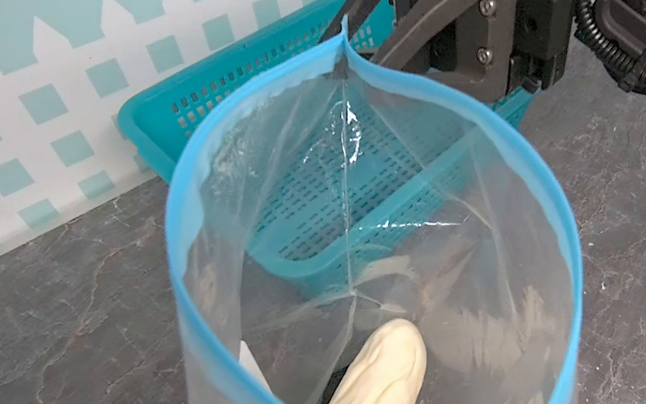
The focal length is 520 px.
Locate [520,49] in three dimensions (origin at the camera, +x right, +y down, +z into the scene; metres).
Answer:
(0.095, -0.067, 0.243)

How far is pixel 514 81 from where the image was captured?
24.7cm

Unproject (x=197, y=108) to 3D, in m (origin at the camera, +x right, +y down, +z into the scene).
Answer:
(-0.114, -0.081, 0.556)

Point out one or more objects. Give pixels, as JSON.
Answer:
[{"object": "blue zipper", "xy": [558, 203]}]

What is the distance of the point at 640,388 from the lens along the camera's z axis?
1.225 ft

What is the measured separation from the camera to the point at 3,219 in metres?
0.605

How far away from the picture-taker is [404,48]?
21.1 centimetres

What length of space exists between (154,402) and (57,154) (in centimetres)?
27.9

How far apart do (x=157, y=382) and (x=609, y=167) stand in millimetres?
490

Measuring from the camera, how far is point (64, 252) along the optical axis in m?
0.563

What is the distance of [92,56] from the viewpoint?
0.571m

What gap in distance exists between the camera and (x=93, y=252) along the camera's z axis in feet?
1.831

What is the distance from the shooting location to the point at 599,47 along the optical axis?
0.893 feet
